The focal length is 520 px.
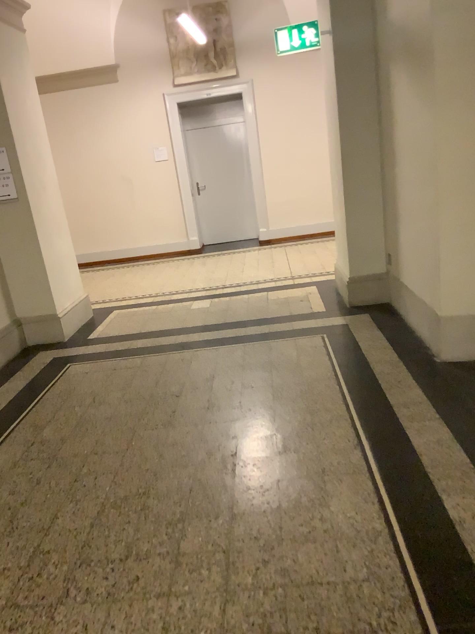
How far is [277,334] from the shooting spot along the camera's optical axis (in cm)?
424

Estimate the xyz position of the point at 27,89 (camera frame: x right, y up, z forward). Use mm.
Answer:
(-1849, 1951, 4629)

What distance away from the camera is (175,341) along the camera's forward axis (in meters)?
4.43

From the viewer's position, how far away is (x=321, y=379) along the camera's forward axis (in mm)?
3328

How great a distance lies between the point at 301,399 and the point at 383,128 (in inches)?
93.9

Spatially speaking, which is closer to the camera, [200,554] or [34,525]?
[200,554]

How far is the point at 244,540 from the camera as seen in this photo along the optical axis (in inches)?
79.9

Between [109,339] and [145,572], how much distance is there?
9.82 feet

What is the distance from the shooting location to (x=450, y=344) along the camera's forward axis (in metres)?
3.22

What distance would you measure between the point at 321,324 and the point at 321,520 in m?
2.37

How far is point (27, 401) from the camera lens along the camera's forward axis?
3.64 metres

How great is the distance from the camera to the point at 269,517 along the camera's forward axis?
2131 millimetres

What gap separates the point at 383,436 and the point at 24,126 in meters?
3.93

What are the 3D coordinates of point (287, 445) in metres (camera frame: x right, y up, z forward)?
(0.25, -0.68, 2.63)

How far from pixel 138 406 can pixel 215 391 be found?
49 centimetres

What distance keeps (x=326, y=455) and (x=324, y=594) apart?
0.82 metres

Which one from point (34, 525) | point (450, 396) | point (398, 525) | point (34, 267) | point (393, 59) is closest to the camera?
point (398, 525)

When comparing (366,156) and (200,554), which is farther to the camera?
(366,156)

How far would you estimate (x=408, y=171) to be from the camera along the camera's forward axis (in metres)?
3.54

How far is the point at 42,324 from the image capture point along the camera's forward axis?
4.84 meters

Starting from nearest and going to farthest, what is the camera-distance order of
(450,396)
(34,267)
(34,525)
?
(34,525) < (450,396) < (34,267)

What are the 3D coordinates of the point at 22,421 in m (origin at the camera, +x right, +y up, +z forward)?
(-1.37, -0.71, 3.34)

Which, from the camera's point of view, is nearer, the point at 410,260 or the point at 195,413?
the point at 195,413
